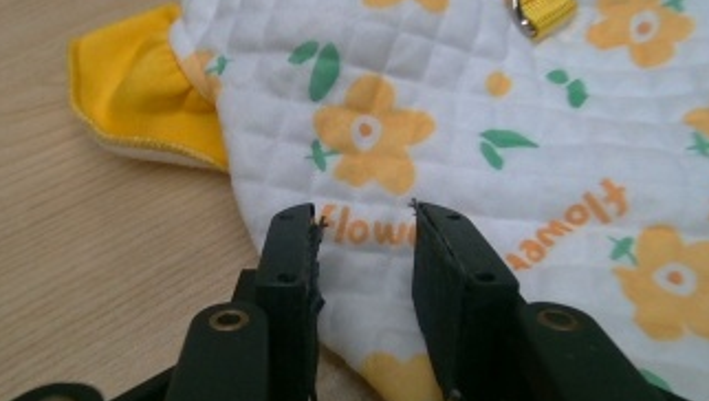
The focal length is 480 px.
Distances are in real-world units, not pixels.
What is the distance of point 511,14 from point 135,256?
0.13 m

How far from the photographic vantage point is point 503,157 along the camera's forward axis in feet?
0.35

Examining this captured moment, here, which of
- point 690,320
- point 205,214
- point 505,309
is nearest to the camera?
point 505,309

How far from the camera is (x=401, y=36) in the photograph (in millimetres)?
127

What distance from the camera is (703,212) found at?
0.387 feet

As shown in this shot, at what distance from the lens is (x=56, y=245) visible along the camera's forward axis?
121 mm

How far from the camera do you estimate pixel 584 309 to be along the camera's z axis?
94mm

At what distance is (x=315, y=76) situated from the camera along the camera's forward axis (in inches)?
4.87

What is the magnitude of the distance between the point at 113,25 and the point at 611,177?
0.479 ft

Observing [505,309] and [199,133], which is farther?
[199,133]

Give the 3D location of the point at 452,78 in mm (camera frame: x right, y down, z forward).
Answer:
(24, -31, 124)

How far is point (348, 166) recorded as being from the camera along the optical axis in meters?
0.10

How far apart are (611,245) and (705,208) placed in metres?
0.04

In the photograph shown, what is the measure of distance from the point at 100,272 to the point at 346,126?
0.07 m

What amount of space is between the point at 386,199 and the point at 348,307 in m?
0.02

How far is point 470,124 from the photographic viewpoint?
4.48 inches

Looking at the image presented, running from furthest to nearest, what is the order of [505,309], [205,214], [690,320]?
[205,214] → [690,320] → [505,309]

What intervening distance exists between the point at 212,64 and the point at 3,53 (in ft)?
0.27

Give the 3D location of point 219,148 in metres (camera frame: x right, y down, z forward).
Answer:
(-0.038, -0.014, 0.131)

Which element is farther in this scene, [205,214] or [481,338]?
[205,214]

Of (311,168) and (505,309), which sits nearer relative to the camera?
(505,309)

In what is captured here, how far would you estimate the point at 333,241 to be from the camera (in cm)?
10.0

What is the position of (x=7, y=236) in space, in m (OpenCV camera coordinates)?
(-0.094, 0.010, 0.122)
